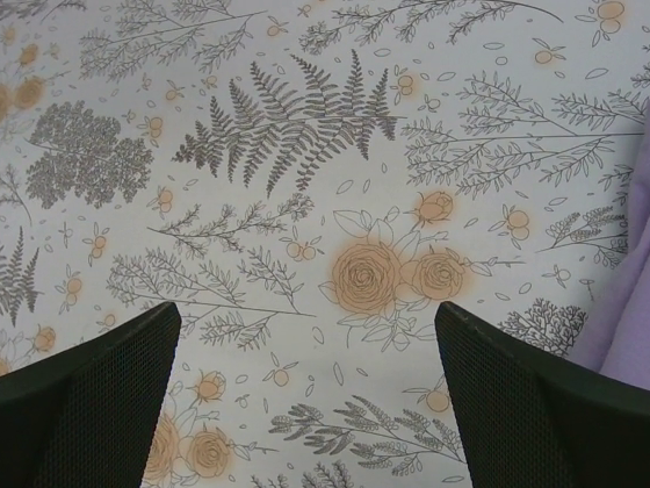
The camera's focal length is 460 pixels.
Point 327,289 is how far from the camera?
Approx. 26.9 centimetres
Is the camera closer to point 341,465 than to point 419,65? (yes/no)
Yes
the depth at point 602,28?
Approx. 25.9 centimetres
What is the distance between point 419,65 and point 374,200, measured point to point?
Approx. 9.0 centimetres
Point 200,214: more than 12 centimetres from the lens or not? (yes/no)
Yes
What's the z-distance of point 295,282 from the camera?
Approx. 27.6 centimetres
Tell me the distance from the viewpoint to point 374,200.
Approx. 27.3 centimetres
